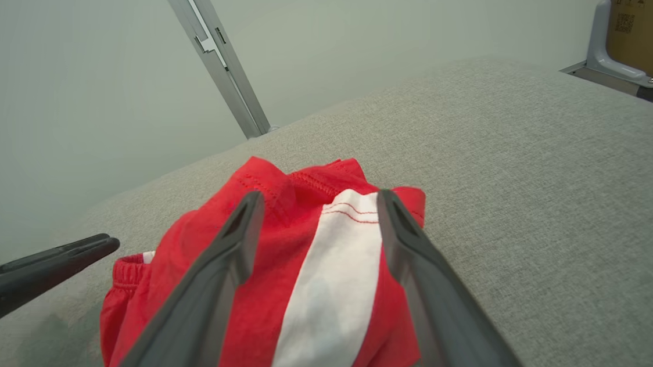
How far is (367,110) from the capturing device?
0.37 metres

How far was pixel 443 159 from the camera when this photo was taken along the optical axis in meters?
0.26

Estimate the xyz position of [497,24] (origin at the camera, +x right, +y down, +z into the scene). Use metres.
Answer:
(0.411, -0.385, 0.689)

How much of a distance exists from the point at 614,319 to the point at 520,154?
0.13 meters

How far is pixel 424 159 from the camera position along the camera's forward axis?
264 millimetres

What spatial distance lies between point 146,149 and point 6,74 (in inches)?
11.67

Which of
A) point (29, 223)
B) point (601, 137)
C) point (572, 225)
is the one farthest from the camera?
point (29, 223)

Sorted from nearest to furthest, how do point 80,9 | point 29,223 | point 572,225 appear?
point 572,225 → point 80,9 → point 29,223

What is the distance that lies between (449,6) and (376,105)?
43.6cm

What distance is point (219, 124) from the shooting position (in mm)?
672

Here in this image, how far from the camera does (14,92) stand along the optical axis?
1.709 ft

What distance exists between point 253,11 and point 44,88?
0.46 m

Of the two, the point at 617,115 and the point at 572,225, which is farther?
the point at 617,115

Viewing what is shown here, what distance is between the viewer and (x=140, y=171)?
68.2 cm

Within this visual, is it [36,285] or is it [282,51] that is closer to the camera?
[36,285]

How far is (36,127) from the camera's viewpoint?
566 millimetres

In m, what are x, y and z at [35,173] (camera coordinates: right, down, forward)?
(-0.689, -0.022, 0.616)

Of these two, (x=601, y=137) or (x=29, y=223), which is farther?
(x=29, y=223)

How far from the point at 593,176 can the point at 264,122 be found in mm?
602

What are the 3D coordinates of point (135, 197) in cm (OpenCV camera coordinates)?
(-26.2, 2.0, 37.4)

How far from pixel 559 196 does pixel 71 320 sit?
0.40 meters

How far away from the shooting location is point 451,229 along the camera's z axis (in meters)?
0.20

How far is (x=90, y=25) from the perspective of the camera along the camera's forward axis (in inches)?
19.78
